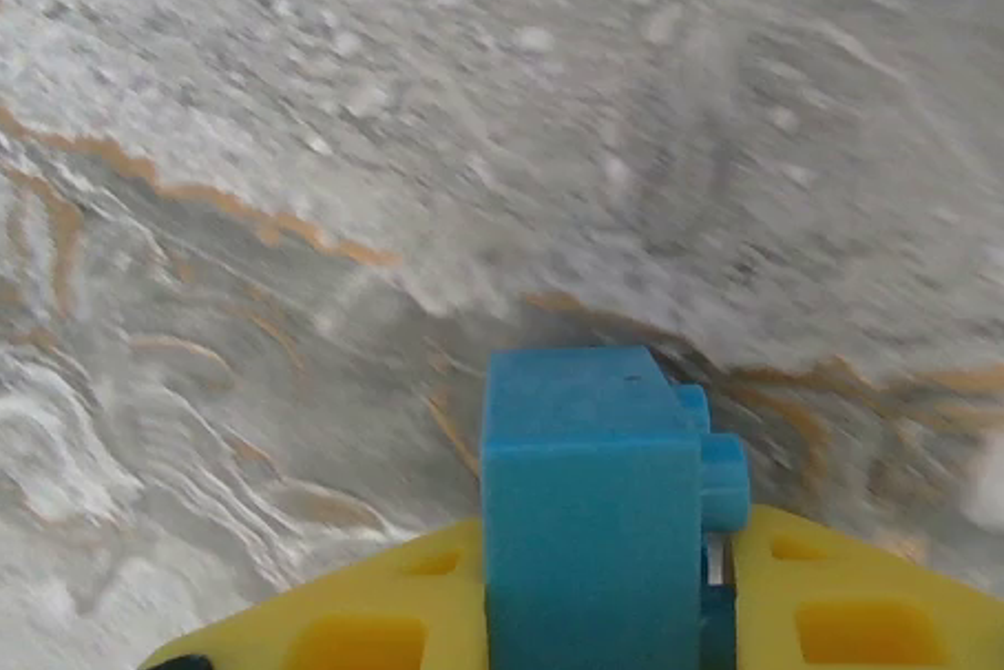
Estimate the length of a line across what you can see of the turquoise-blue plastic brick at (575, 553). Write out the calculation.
Real size: about 1.9 cm
Edge pixels: (485, 553), (699, 553)
Size in the image = 699 - 485 = 214 px
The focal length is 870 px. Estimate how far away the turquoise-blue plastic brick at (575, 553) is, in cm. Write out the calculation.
Distance = focal length * real size / size in the image = 870 * 1.9 / 214 = 7.7 cm
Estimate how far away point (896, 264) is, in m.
0.10
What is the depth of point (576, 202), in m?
0.11
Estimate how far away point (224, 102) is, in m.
0.11
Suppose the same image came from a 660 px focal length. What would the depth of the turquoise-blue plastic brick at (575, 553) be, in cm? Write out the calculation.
Distance = focal length * real size / size in the image = 660 * 1.9 / 214 = 5.9 cm
